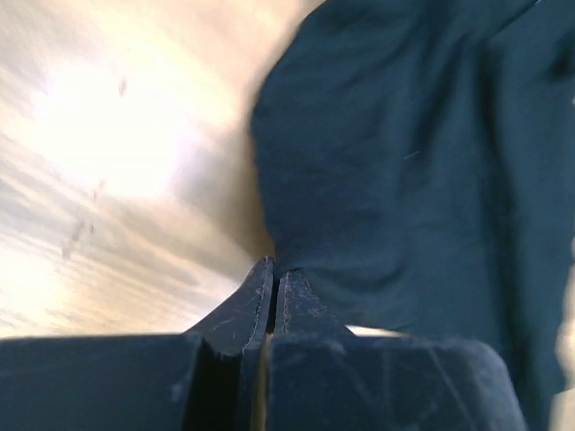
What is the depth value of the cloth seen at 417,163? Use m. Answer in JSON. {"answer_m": 0.315}
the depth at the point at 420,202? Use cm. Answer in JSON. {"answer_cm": 31.9}
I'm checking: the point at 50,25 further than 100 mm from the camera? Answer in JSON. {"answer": true}
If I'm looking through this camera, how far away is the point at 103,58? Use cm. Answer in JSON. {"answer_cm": 22.9}
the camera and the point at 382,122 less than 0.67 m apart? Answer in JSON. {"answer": true}
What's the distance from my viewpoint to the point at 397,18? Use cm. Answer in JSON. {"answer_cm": 29.1}
